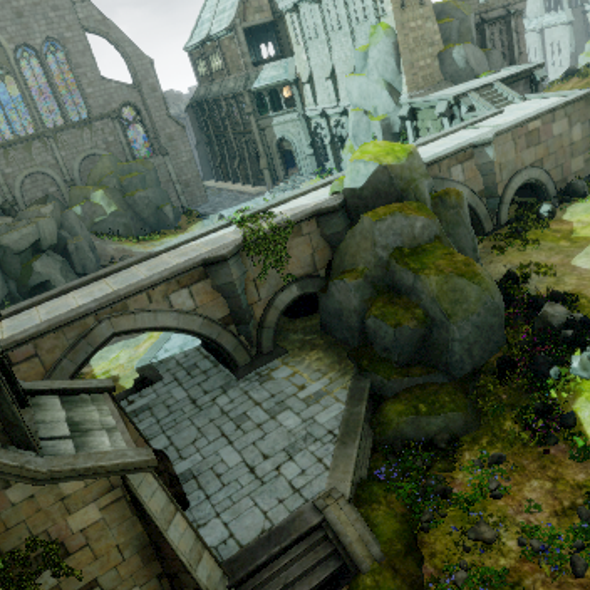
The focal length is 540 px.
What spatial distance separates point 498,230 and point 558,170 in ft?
18.8

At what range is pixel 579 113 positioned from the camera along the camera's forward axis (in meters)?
28.7

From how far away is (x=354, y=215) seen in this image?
21984 millimetres

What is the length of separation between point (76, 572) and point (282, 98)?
1710 inches

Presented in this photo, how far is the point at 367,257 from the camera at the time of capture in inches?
770

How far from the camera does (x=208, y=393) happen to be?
69.1 feet

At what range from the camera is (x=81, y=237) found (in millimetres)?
38407

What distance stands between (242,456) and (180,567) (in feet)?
16.6

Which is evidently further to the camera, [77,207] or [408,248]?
[77,207]

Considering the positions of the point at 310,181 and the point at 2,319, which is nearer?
the point at 2,319

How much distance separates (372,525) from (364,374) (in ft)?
18.5

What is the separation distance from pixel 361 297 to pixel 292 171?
114 ft

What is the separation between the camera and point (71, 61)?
45.1 metres

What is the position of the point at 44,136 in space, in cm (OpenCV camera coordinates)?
(-2139, -1367, 4543)

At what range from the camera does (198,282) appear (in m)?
20.1

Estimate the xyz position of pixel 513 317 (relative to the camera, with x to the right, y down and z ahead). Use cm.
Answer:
(793, 76, 1938)

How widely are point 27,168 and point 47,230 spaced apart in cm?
1275

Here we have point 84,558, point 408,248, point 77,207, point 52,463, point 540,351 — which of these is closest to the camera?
point 52,463

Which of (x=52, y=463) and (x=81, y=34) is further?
(x=81, y=34)

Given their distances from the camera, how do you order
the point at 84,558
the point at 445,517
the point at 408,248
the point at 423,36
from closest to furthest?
the point at 84,558 < the point at 445,517 < the point at 408,248 < the point at 423,36

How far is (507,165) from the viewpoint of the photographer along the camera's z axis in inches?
1057

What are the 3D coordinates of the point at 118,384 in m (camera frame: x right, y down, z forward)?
(-8.29, 4.13, 25.66)

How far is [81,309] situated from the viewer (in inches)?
718
